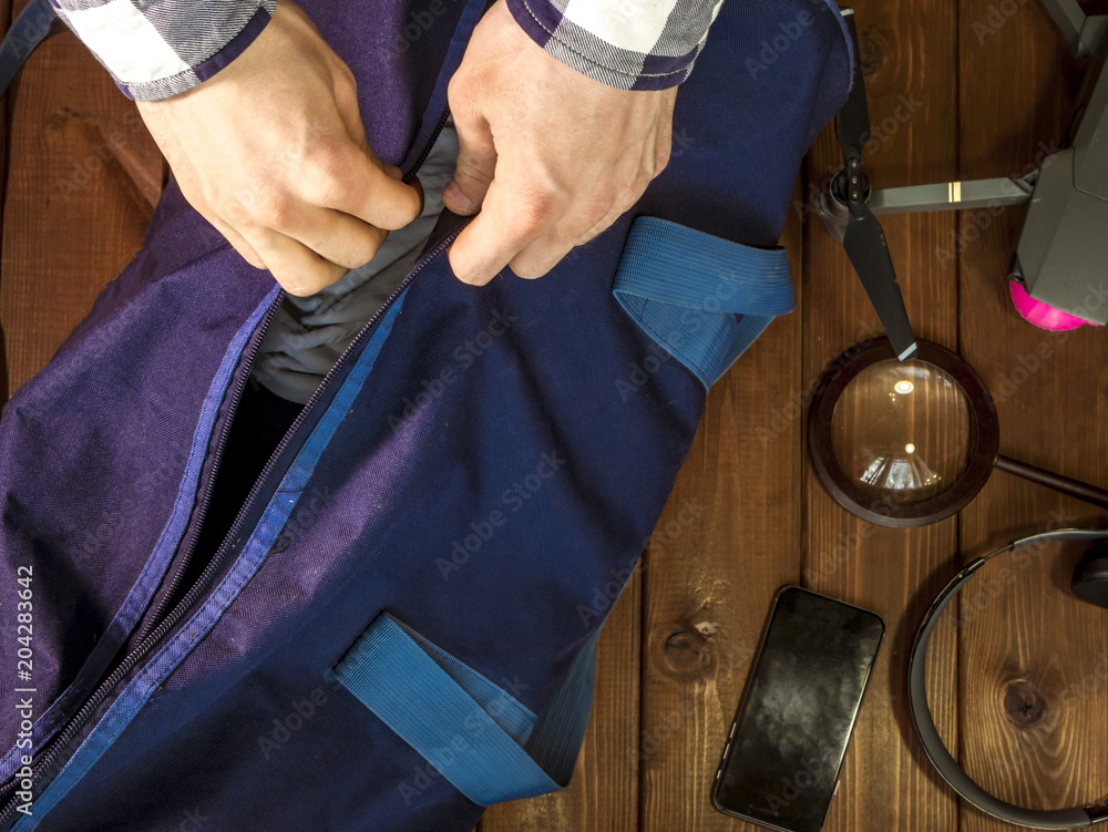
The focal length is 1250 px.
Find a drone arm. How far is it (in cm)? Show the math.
Pixel: (952, 195)
Endpoints: (869, 202), (1033, 187)
Span in the image = √((1033 − 869)² + (202 − 187)²) = 165 px
Actual span ≈ 9.7 cm
Distance from the camera = focal length × actual span ÷ span in the image = 1250 × 9.7 ÷ 165 = 73.5 cm
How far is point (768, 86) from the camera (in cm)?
66.1
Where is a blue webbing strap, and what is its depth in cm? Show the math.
Pixel: (470, 715)
Endpoints: (339, 661), (576, 759)
Span in the image = √((576 − 339)² + (759 − 661)²) = 256 px
Actual span ≈ 13.2 cm
Distance from the camera = focal length × actual span ÷ span in the image = 1250 × 13.2 ÷ 256 = 64.5 cm
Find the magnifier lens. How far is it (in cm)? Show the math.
Pixel: (902, 431)
Endpoints: (889, 360), (915, 502)
Span in the image = √((915 − 889)² + (502 − 360)²) = 144 px
Actual span ≈ 8.9 cm
Distance from the camera = focal length × actual span ÷ span in the image = 1250 × 8.9 ÷ 144 = 77.3 cm
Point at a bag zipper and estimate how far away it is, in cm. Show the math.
Pixel: (223, 438)
Endpoints: (134, 642), (444, 114)
Span in the image = √((444 − 134)² + (642 − 114)²) = 612 px
Actual span ≈ 29.5 cm
Distance from the camera = focal length × actual span ÷ span in the image = 1250 × 29.5 ÷ 612 = 60.3 cm
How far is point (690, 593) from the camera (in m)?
0.785
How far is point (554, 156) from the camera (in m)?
0.505
